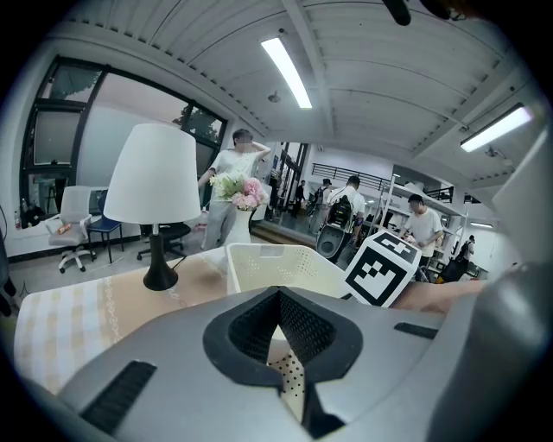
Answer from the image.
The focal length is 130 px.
If I'm looking through this camera, how far away is point x=253, y=228 in metres? Tell me briefly. The distance between the lens and point x=253, y=228 is 3.26 meters.
If I'm looking through this camera, how far away is point x=240, y=189 in metres? Tell me briefly. The distance between the lens and point x=240, y=189 is 0.40 meters.
If I'm looking through this camera, how far away is point x=373, y=160 in metres? Tell me briefly. The distance between the lens and point x=373, y=160 is 3.72 meters.
If I'm looking through this camera, how far away is point x=280, y=228 in metres? Tell me briefly. The distance between the lens and point x=280, y=228 is 3.35 meters.
If I'm looking through this camera, how far away is point x=206, y=146 in metres? Tell me briefly. The distance between the lens and point x=206, y=146 is 2.35 meters.
If I'm looking through this camera, how far away is point x=295, y=331 in metres? Tell me briefly. The distance between the lens and point x=295, y=331 is 0.08 meters.
distance camera point x=331, y=136
(Unit: metres) Tell me briefly. Looking through the camera, point x=331, y=136 is about 2.57 meters away.
